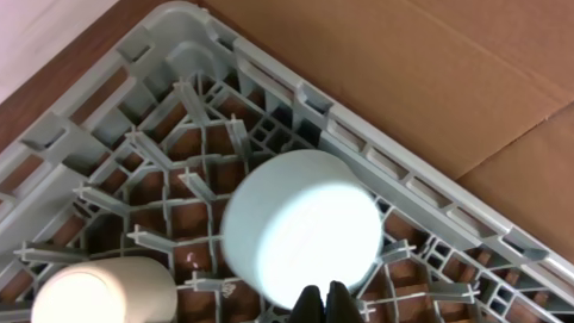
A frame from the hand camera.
(1) the depth at the surface at (111,176)? Answer in inches.
Solution: Maybe 14.8 inches.
(2) What distance separates the surface at (276,240) from the surface at (170,160)? Answer in inches.
Solution: Looks like 7.3 inches.
(3) What depth would a depth sensor at the camera report for the surface at (417,272)? Answer in inches.
Solution: Approximately 13.6 inches.
